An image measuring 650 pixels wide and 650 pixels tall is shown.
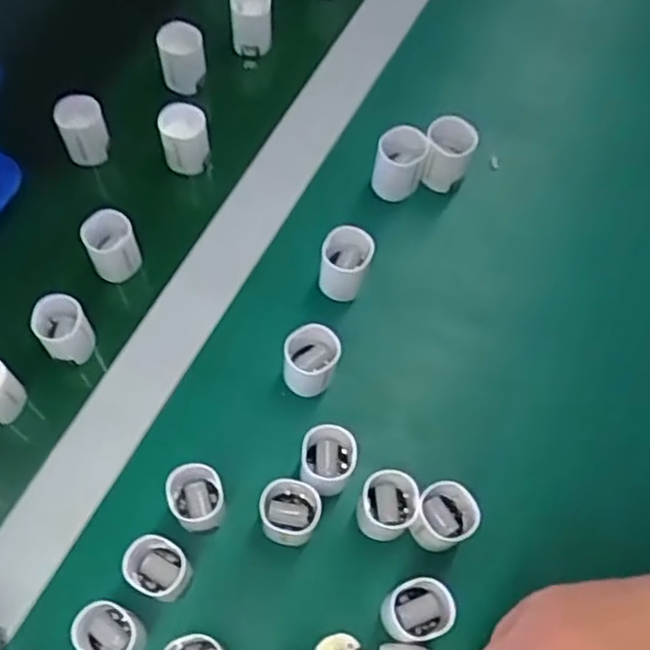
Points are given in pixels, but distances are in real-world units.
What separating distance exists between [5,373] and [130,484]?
0.101 meters

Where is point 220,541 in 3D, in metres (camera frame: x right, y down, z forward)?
(-0.058, 0.120, 0.368)

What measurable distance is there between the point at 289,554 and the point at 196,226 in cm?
27.2

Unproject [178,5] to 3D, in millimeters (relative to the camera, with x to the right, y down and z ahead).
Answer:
(-124, -258, 606)

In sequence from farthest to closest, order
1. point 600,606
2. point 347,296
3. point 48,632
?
point 347,296, point 48,632, point 600,606

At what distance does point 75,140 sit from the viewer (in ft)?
1.557

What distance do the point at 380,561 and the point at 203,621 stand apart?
0.334ft

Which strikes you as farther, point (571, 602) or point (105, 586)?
point (105, 586)

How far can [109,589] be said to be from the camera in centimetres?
35.0

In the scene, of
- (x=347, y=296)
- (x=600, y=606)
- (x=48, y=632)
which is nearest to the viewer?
(x=600, y=606)

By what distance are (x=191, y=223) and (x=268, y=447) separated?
215 mm

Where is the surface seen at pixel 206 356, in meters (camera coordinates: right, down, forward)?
(-0.073, 0.020, 0.416)

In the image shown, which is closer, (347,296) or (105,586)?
(105,586)

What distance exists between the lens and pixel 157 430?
384mm

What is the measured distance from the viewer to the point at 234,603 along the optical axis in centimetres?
35.5

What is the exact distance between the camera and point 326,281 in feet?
1.449

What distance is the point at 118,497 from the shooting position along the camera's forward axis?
14.45 inches

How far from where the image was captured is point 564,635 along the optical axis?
281mm

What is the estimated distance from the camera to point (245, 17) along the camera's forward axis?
1.696 ft

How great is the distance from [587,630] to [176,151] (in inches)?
14.60

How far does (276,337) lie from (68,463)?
0.489 ft

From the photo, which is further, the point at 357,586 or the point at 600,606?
the point at 357,586

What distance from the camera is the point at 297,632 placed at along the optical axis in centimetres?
35.3
